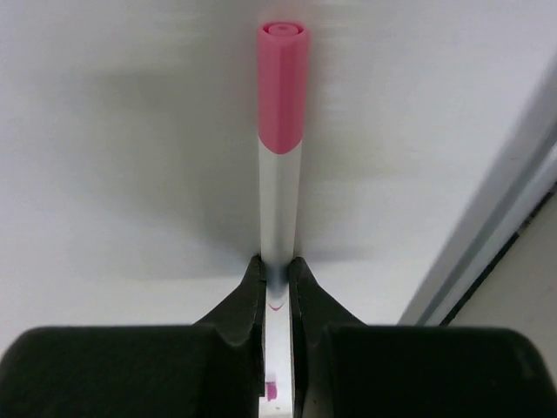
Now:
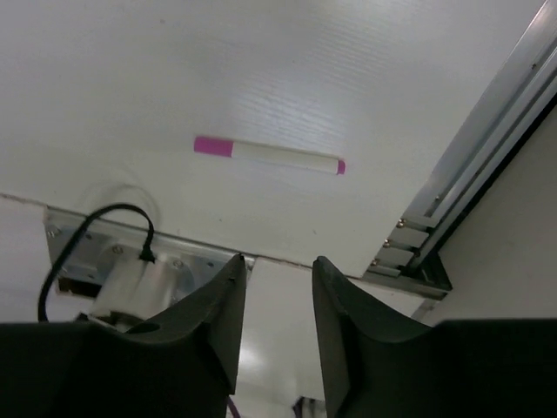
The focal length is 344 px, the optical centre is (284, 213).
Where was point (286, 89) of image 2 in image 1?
hidden
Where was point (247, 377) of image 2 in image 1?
out of view
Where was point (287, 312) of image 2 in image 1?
out of view
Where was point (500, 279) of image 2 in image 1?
out of view
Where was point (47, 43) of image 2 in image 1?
out of view
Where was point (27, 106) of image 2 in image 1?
out of view
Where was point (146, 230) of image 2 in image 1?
out of view
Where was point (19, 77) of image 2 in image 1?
out of view
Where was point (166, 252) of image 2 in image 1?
out of view
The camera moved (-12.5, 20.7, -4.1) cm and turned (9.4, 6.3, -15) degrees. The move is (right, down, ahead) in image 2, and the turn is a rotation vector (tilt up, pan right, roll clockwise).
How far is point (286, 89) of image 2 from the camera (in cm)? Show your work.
Match in image 1: hidden, so can't triangulate
Depth ≈ 24.8 cm
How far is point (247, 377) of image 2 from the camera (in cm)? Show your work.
Match in image 1: out of view, so can't triangulate
Depth ≈ 49.5 cm
